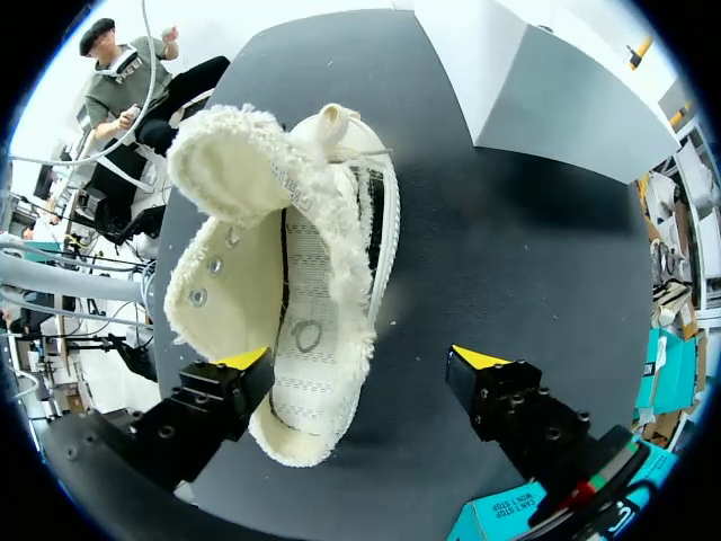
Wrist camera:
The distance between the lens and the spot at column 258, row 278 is 5.7 in.
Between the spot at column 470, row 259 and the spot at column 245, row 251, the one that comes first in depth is the spot at column 245, row 251.
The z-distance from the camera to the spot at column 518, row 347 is 6.3 in.
